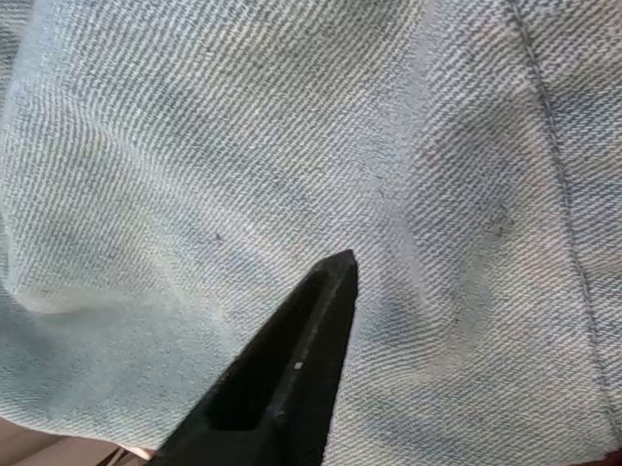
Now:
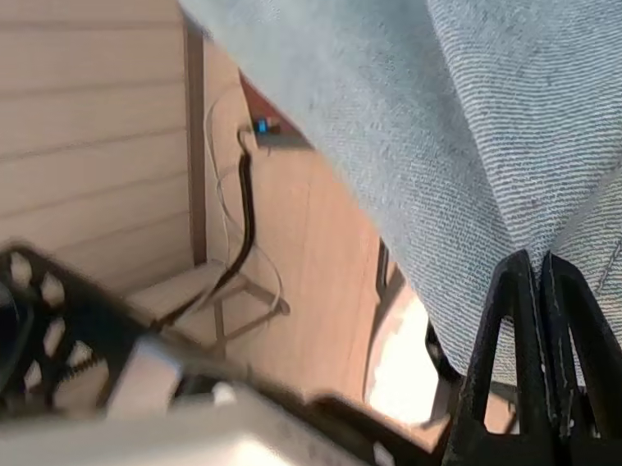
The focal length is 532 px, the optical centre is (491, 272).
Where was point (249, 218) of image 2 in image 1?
hidden
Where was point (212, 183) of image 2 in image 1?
hidden
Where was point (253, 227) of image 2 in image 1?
hidden
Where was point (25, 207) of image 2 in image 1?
out of view
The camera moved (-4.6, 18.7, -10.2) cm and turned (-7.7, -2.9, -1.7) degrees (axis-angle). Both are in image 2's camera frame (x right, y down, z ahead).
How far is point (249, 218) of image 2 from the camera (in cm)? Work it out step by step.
In image 1: hidden, so can't triangulate
Estimated depth ≈ 148.3 cm
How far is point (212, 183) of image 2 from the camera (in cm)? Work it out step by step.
In image 1: hidden, so can't triangulate
Estimated depth ≈ 150.3 cm
